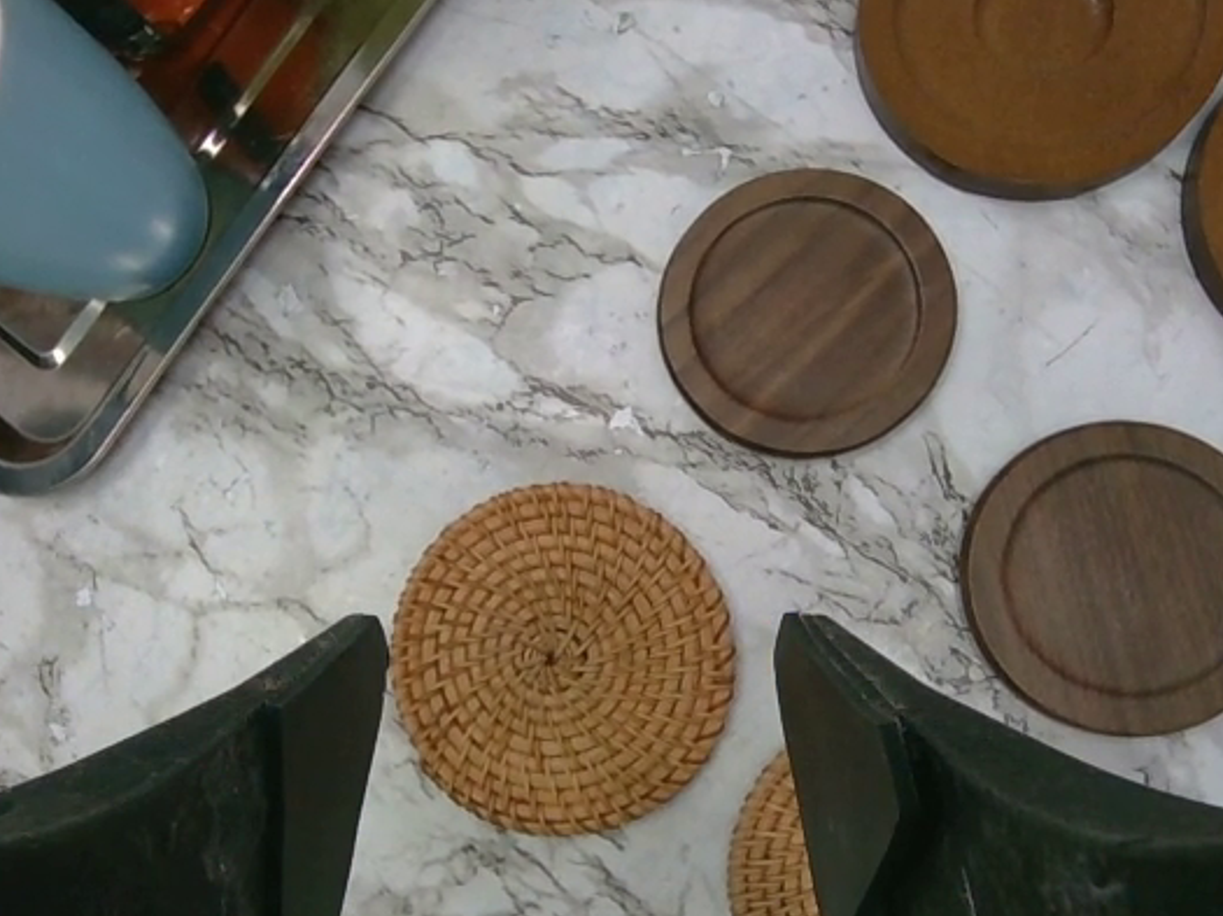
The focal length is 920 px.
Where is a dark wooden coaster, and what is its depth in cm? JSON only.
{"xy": [807, 297], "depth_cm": 27.9}
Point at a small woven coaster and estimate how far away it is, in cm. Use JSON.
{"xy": [774, 910], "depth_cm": 26.6}
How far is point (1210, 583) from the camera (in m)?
0.26
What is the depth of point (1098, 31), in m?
0.28
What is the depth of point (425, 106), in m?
0.31
